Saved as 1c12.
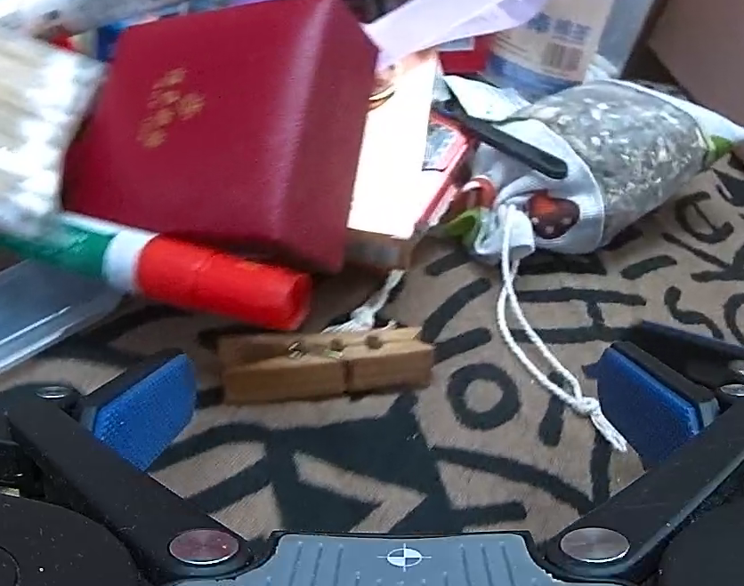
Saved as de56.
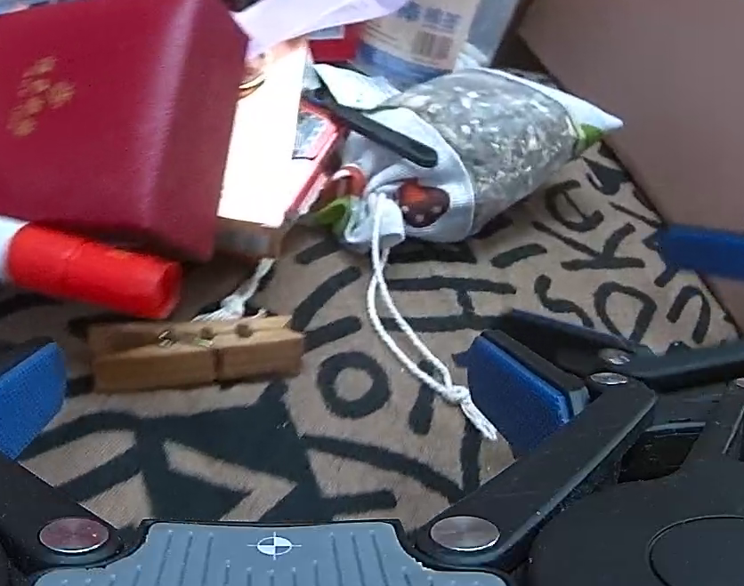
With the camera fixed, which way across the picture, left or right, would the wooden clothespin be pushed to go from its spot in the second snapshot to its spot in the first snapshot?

right

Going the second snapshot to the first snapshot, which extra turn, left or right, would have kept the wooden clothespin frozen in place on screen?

right

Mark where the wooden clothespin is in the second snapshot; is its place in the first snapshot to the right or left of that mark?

right

